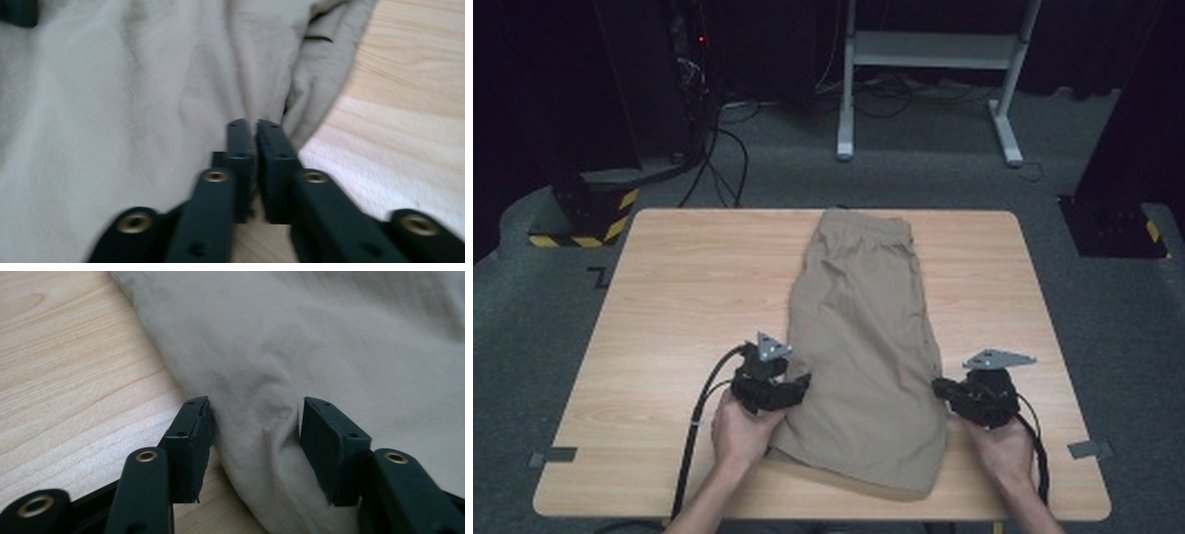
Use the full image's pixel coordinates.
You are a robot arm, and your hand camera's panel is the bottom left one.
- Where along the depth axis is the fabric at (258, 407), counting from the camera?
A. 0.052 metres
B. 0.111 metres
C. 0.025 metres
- B.
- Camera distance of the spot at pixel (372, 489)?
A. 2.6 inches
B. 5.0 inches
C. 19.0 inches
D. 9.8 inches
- A.
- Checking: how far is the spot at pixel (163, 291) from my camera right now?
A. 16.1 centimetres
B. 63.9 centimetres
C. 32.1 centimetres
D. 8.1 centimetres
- A.
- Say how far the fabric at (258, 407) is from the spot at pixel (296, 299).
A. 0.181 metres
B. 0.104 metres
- B.
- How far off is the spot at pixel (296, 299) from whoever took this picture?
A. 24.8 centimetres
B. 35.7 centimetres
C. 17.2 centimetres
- C.
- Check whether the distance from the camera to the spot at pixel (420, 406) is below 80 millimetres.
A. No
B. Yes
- A.
